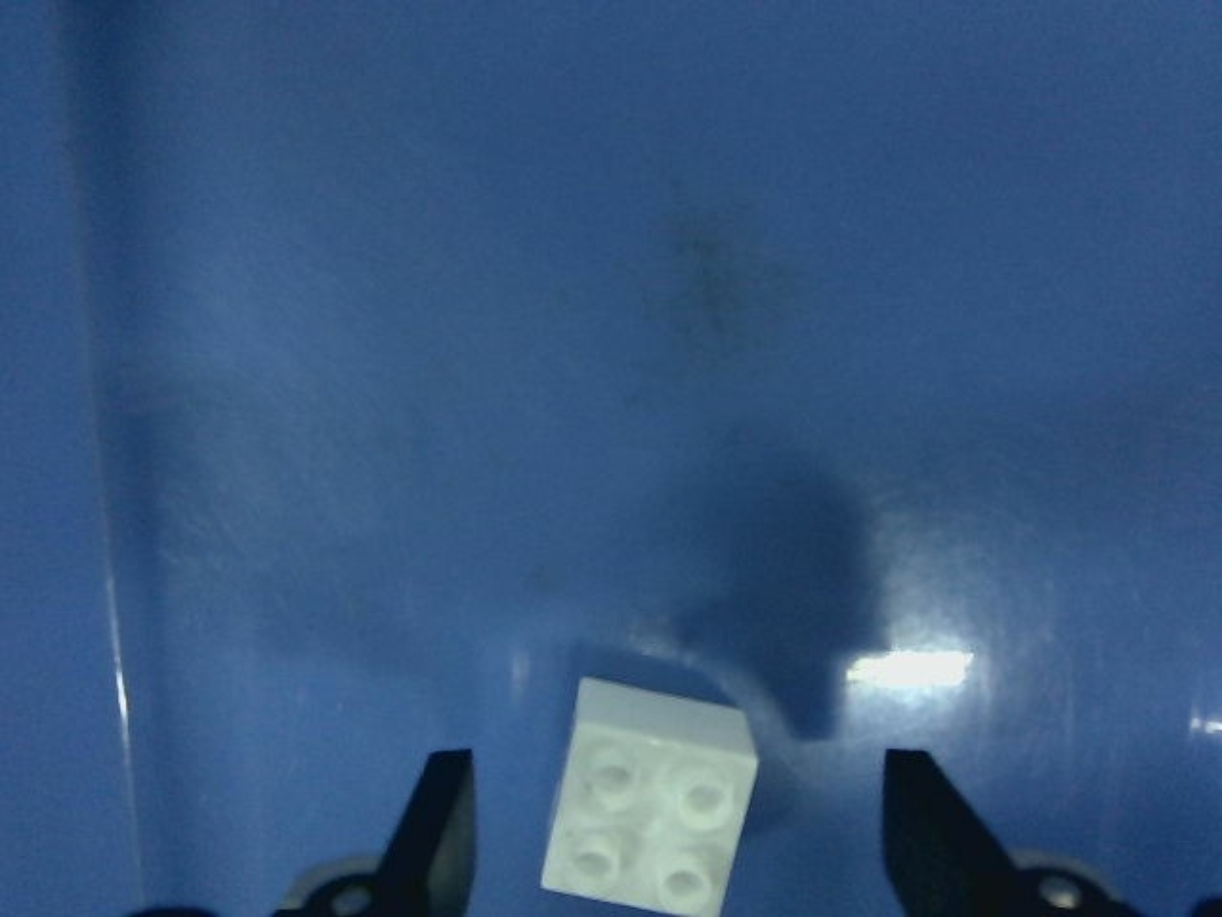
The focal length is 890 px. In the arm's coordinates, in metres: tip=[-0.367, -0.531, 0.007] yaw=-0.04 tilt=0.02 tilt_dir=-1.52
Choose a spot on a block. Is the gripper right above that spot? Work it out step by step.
Block: pixel (659, 768)
Going straight down, the gripper lands at: (684, 779)
Offset right in the image ≈ -0.004 m
Offset up in the image ≈ 0.003 m
Image right, in the arm's axes = (cos(yaw), sin(yaw)) = (cos(-0.04), sin(-0.04)) = (0.999, -0.040)
Image up, in the arm's axes = (-sin(yaw), cos(yaw)) = (0.040, 0.999)
Move = offset right · image right + offset up · image up = -0.004 · (0.999, -0.040) + 0.003 · (0.040, 0.999) = (-0.004, 0.003) m
Target = tip + move = (-0.367, -0.531) + (-0.004, 0.003) = (-0.371, -0.528) m
Distance to move = √((-0.004)² + 0.003²) = 0.005 m
Lined up (within 0.02 m)? 0.005 < 0.02, so yes
